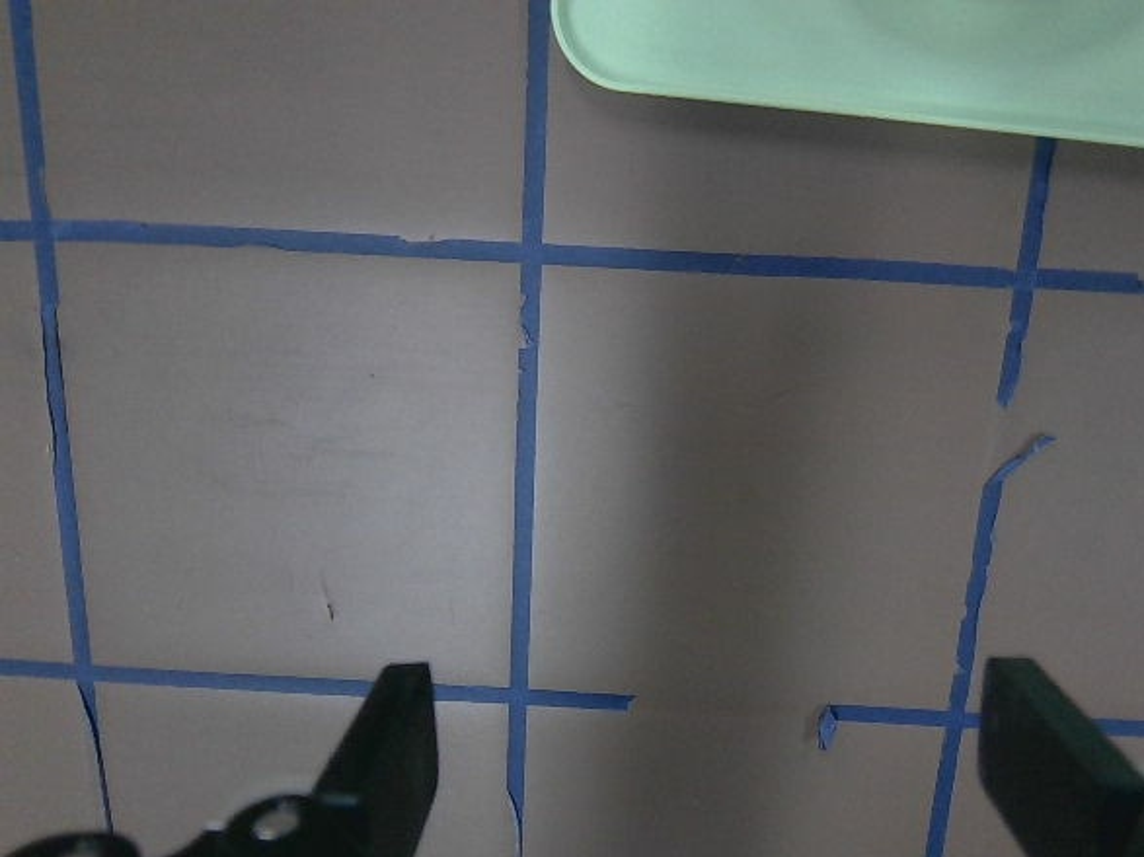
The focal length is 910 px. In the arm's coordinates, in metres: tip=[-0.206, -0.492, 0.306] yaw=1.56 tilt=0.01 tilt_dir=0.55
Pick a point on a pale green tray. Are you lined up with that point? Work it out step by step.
Pale green tray: pixel (1137, 73)
Going straight down, the gripper lands at: (672, 410)
Gap right in the image ≈ 0.210 m
Gap up in the image ≈ 0.152 m
Image right, in the arm's axes = (cos(yaw), sin(yaw)) = (cos(1.56), sin(1.56)) = (0.011, 1.000)
Image up, in the arm's axes = (-sin(yaw), cos(yaw)) = (-1.000, 0.011)
Move = gap right × image right + gap up × image up = 0.210 × (0.011, 1.000) + 0.152 × (-1.000, 0.011) = (-0.150, 0.212) m
New position = tip + move = (-0.206, -0.492) + (-0.150, 0.212) = (-0.356, -0.280) m
Length of the move = √((-0.150)² + 0.212²) = 0.260 m
Lined up (within 0.02 m)? 0.260 ≥ 0.02, so no
